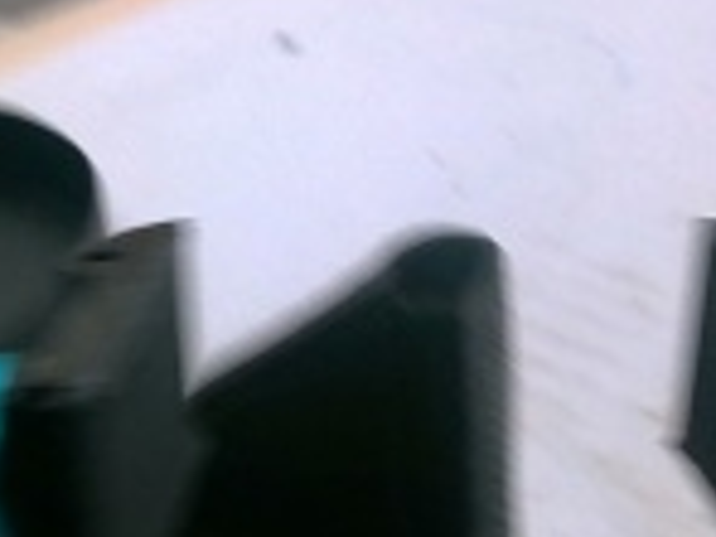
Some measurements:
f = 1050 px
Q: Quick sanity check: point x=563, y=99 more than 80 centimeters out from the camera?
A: No
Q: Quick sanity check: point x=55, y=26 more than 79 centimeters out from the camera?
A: No
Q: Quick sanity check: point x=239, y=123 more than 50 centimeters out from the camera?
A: No
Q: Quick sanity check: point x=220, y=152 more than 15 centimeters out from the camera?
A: Yes
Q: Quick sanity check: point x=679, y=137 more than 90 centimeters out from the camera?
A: No
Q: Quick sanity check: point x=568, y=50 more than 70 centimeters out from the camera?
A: No
